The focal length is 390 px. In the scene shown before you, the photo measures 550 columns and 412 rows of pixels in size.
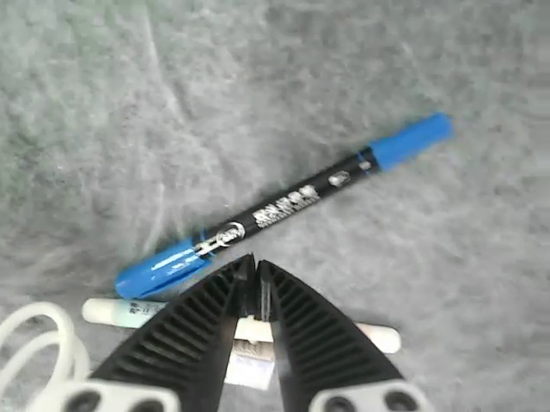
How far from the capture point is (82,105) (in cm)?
13.6

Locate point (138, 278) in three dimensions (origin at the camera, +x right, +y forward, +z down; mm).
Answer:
(-59, 159, 30)

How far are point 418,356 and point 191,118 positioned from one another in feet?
0.499

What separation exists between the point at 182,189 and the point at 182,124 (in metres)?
0.025

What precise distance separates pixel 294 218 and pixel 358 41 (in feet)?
0.222

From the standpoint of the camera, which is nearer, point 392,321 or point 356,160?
point 356,160

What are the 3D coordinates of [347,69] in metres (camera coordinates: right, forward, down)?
(0.022, 0.129, -0.046)

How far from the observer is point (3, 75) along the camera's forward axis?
13.2 cm

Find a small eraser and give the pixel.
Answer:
(249, 364)

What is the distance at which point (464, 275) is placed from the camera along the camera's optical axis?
16.7cm

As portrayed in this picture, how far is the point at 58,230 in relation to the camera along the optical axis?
0.157 meters

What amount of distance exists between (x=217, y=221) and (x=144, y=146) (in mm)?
40

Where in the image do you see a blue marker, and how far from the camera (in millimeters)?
(284, 206), 148 millimeters

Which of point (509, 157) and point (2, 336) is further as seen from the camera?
point (2, 336)

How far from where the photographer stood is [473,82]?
0.131m

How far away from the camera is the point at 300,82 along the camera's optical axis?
0.431ft

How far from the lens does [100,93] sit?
5.27 inches

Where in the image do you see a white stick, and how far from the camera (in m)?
[113, 310], 0.169 m

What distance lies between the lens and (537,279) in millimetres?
168
